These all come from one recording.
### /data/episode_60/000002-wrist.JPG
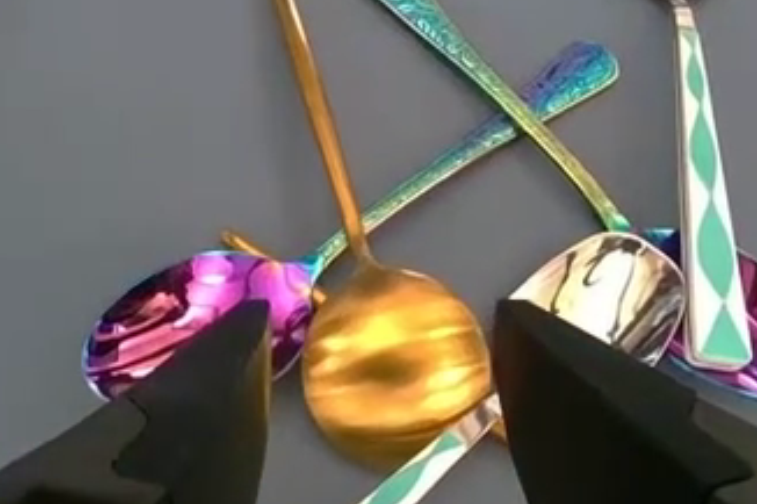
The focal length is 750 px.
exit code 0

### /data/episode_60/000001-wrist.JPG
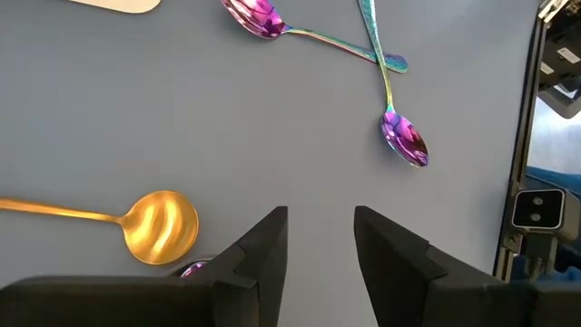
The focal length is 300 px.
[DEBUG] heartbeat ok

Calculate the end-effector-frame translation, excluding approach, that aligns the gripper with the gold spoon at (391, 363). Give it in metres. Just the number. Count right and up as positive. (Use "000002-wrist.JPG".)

0.011, -0.053

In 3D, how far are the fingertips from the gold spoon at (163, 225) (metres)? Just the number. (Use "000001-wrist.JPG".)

0.130

